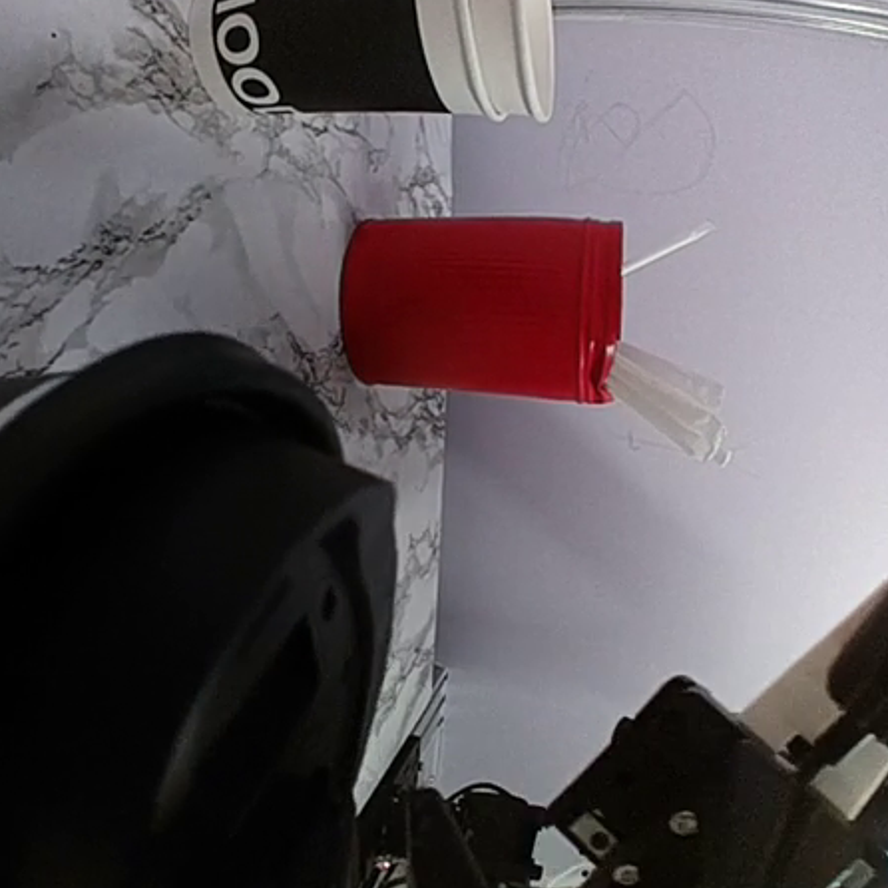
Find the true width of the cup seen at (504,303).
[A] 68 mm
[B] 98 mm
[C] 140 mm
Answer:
[B] 98 mm
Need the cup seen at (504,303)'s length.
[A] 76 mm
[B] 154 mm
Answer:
[B] 154 mm
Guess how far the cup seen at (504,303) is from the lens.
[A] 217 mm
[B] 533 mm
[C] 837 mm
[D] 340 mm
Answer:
[D] 340 mm
